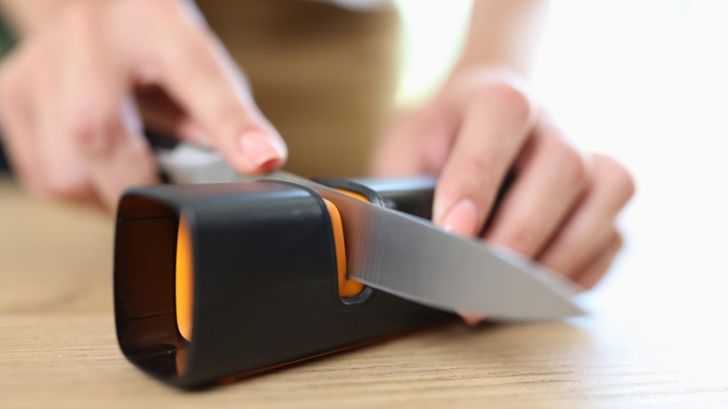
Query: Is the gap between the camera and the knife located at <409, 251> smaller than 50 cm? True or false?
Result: true
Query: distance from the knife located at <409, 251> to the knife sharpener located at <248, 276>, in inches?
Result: 2.1 in
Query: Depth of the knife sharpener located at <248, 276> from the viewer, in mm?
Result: 218 mm
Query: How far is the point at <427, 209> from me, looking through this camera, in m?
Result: 0.284 m
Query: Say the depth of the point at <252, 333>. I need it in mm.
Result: 221 mm
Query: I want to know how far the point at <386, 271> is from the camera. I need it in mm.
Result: 239 mm
